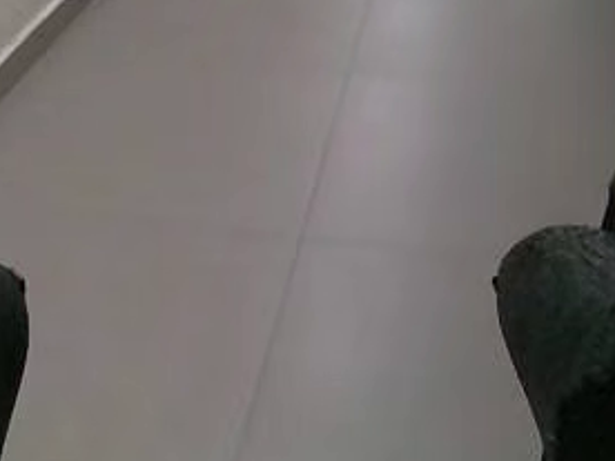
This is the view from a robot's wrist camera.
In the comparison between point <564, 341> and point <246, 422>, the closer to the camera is point <564, 341>.
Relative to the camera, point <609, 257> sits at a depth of 3.6 in.
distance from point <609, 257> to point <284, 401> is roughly 40.6 in
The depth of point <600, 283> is 3.5 in.
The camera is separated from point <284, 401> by 43.4 in.
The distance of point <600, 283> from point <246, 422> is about 40.1 in.
